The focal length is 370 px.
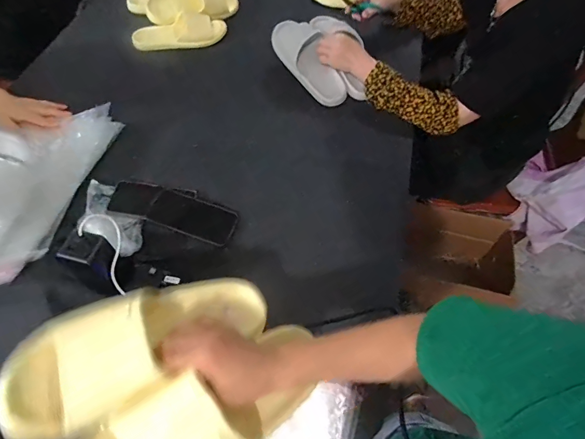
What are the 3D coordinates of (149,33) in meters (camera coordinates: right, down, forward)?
(-0.402, -0.521, 1.032)

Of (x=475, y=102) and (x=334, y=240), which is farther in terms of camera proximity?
(x=475, y=102)

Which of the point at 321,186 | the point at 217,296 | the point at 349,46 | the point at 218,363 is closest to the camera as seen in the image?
the point at 218,363

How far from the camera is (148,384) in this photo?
1.110ft

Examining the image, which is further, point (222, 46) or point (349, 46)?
point (222, 46)

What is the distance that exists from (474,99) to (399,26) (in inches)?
12.12

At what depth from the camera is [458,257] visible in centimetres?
133.1

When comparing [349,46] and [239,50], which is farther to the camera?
[239,50]

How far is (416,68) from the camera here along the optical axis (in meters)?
1.079

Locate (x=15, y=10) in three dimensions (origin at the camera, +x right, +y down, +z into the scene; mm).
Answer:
(-902, -681, 1202)

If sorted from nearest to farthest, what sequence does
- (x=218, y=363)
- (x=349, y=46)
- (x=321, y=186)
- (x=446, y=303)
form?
(x=218, y=363)
(x=446, y=303)
(x=349, y=46)
(x=321, y=186)

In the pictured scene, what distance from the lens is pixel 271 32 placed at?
0.966 metres

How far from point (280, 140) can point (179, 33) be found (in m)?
0.425

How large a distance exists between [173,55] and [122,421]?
965 millimetres

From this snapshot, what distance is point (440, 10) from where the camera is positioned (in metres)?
1.057

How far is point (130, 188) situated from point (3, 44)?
94.6 centimetres

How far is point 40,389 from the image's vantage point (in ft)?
1.082

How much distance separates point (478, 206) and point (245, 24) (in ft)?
3.056

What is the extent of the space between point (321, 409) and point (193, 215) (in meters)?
0.413

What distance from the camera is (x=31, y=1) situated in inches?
47.98

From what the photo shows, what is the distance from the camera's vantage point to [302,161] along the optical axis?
94.4cm

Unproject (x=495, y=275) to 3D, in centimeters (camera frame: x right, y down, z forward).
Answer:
(73.7, 20.4, 133.8)

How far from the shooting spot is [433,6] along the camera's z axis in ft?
3.463
